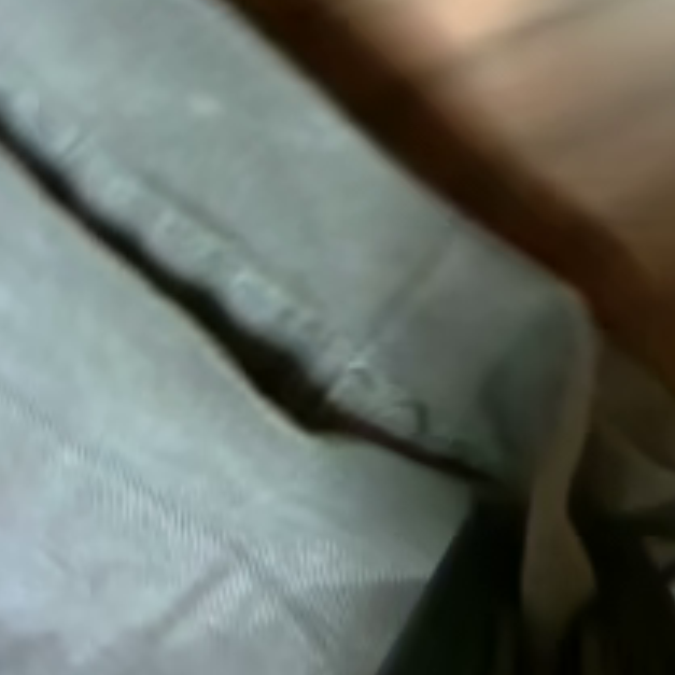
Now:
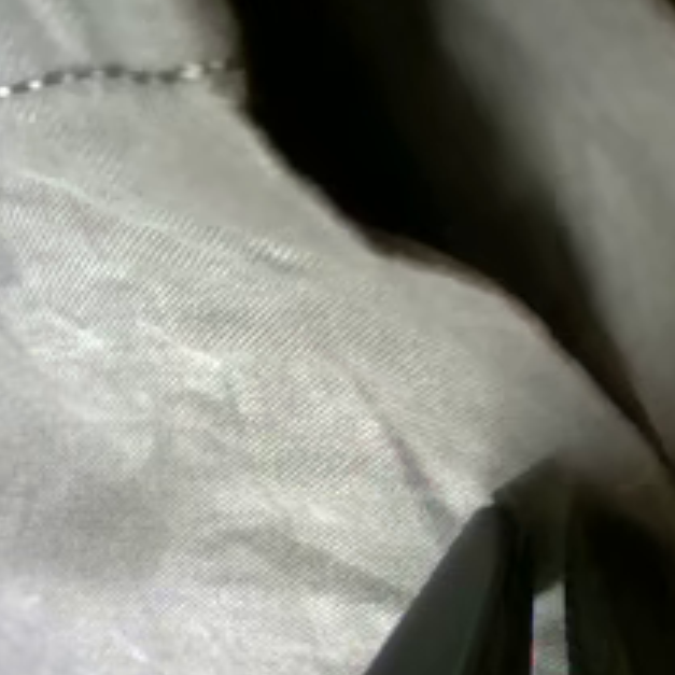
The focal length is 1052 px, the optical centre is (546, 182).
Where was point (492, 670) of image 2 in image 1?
on the gripper
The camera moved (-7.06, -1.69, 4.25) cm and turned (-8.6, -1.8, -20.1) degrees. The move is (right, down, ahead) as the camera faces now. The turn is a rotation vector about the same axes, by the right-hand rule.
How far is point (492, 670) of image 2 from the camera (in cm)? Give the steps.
Same point in image 1: it moves with the camera, so can't triangulate
Depth ≈ 7.0 cm
